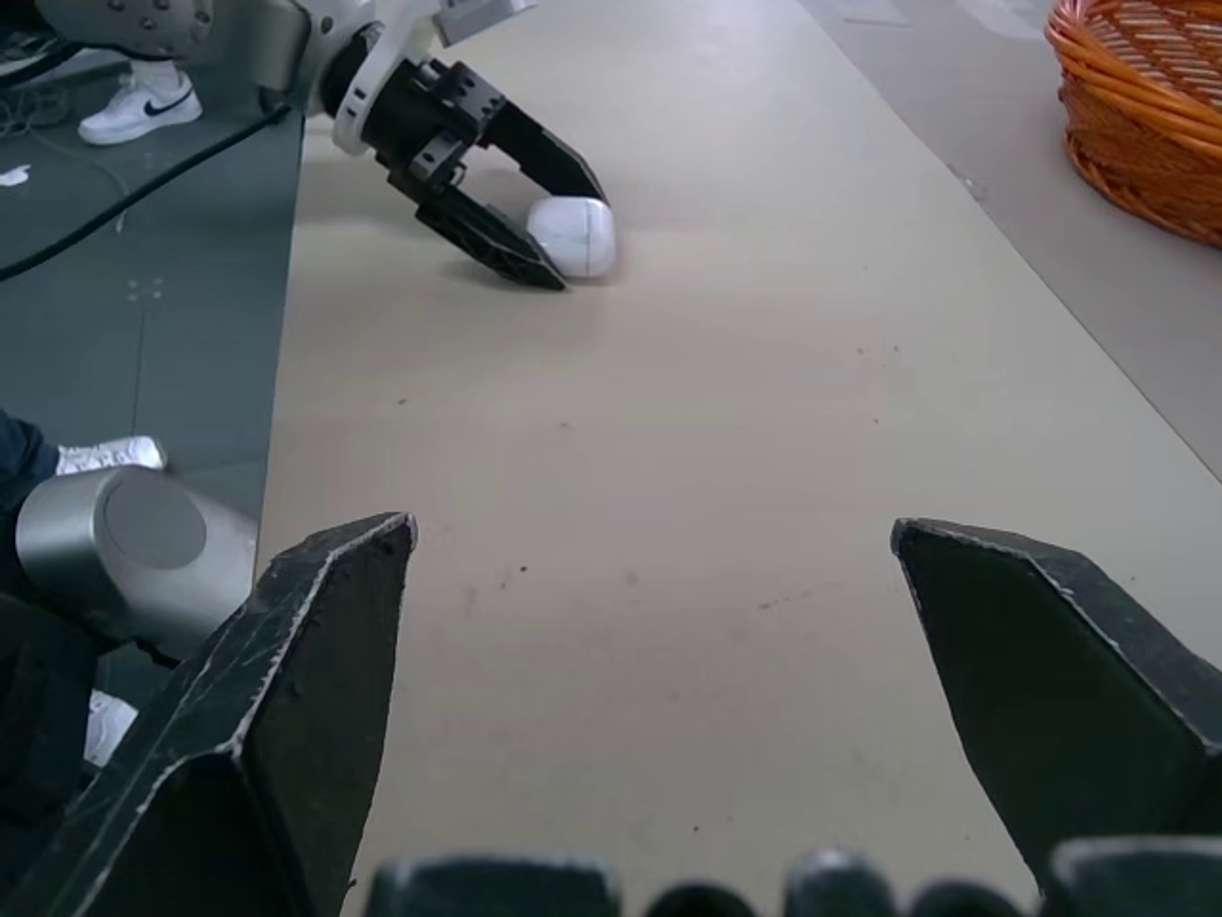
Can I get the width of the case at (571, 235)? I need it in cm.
3.9 cm
